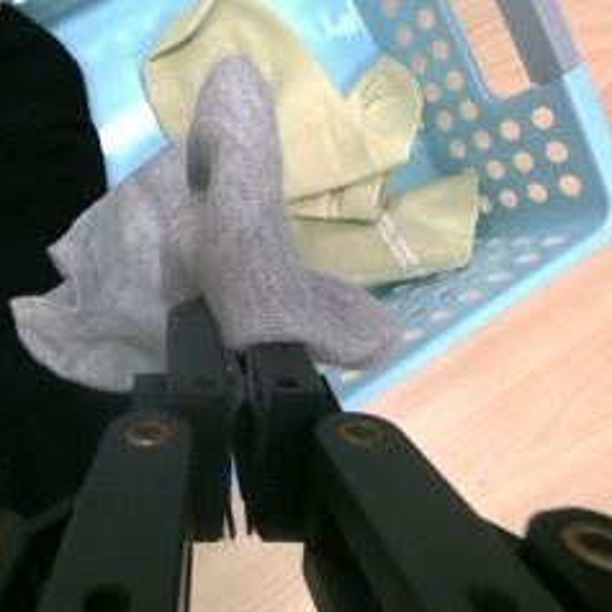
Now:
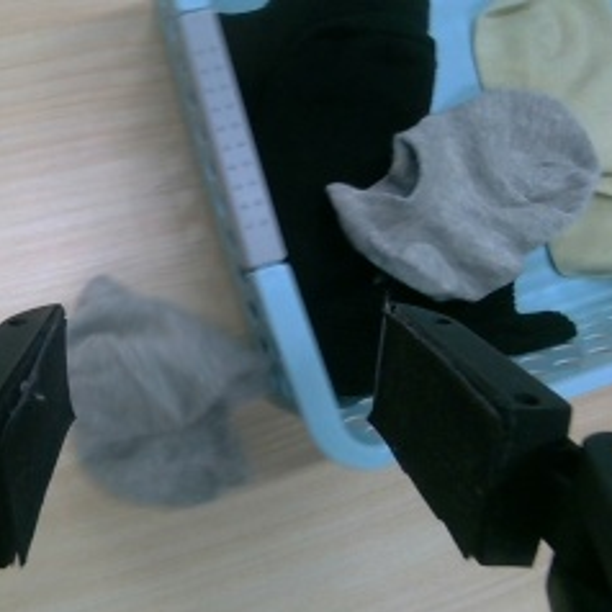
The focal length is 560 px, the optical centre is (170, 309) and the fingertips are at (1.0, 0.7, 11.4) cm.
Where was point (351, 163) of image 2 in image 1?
[31, 269]
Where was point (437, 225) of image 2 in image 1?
[124, 314]
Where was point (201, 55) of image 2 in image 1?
out of view
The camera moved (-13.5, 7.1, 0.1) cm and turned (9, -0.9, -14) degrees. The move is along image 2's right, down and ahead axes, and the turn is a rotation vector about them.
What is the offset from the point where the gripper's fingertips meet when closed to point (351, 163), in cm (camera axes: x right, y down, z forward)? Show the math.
Same point in image 1: (31, 269)
Lens distortion: small
Without the rotation = (31, 269) rotated by (-9, 0.9, 14) degrees = (44, 325)
Shift in x = 44 - 351 = -307 px
Pixels from centre = 44 - 170 = -126 px
Depth = (focal length × move right - pixels from centre × move ahead) / shift = (560 × (-13.5) - (-126) × 0.1) / (-307) = (-7560 - (-12.6)) / (-307) = -7547.4 / (-307) = 24.6 cm
Right of the camera = (x - centre x) × depth / focal length = (351 - 170) × 24.6 / 560 = 8.0 cm
Down from the camera = (y - centre y) × depth / focal length = (163 - 309) × 24.6 / 560 = -6.4 cm
From the fingertips = (right, down, depth) - fingertips = (8.0, -6.4, 24.6) - (1.0, 0.7, 11.4) = (7.0, -7.1, 13.2) cm
Would closing now pinch that exact spot? no
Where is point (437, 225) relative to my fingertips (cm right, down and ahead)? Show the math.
Same point in image 1: (124, 314)
Lens distortion: small
Without the rotation = (124, 314) rotated by (-9, 0.9, 14) degrees = (122, 391)
Shift in x = 122 - 437 = -315 px
Pixels from centre = 122 - 170 = -48 px
Depth = (focal length × move right - pixels from centre × move ahead) / shift = (560 × (-13.5) - (-48) × 0.1) / (-315) = (-7560 - (-4.8)) / (-315) = -7555.2 / (-315) = 24.0 cm
Right of the camera = (x - centre x) × depth / focal length = (437 - 170) × 24.0 / 560 = 11.4 cm
Down from the camera = (y - centre y) × depth / focal length = (225 - 309) × 24.0 / 560 = -3.6 cm
From the fingertips = (right, down, depth) - fingertips = (11.4, -3.6, 24.0) - (1.0, 0.7, 11.4) = (10.4, -4.3, 12.6) cm
Would closing now pinch that exact spot? no
